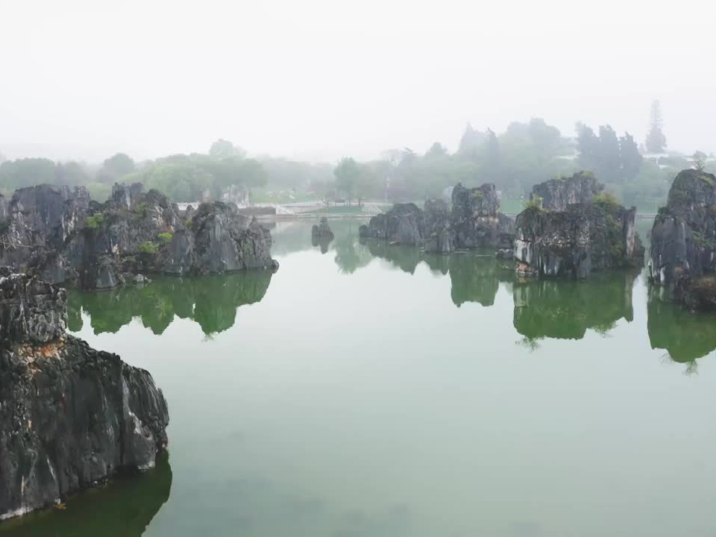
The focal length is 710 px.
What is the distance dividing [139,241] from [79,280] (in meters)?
7.06

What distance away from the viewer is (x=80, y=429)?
44.2ft

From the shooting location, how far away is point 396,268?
1937 inches

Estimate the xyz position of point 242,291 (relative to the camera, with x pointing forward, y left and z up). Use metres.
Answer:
(38.64, 6.30, -1.24)

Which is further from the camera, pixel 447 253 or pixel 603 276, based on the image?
pixel 447 253

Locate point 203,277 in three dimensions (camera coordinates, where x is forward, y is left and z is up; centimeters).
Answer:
(4251, 927, -56)

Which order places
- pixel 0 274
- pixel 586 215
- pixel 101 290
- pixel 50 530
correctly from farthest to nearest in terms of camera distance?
pixel 586 215, pixel 101 290, pixel 0 274, pixel 50 530

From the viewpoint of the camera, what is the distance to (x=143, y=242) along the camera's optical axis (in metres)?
44.9

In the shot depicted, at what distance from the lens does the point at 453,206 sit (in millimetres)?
63790

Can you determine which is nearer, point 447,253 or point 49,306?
point 49,306

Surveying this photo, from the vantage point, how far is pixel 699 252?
39469 millimetres

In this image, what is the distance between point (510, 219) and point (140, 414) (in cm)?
5348

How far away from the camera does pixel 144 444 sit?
1437 cm

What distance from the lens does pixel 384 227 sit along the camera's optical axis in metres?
69.7

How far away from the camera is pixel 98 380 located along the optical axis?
542 inches

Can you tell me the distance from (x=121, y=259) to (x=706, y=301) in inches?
1223

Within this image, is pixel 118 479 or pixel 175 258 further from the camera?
pixel 175 258

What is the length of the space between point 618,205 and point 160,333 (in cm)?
3435

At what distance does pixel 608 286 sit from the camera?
39.1m

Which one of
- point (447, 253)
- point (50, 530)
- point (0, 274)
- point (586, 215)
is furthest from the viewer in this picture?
point (447, 253)

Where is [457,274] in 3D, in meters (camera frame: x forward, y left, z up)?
(46.45, -6.47, -0.36)

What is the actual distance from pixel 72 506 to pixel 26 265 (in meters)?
27.6

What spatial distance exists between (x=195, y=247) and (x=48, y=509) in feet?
106
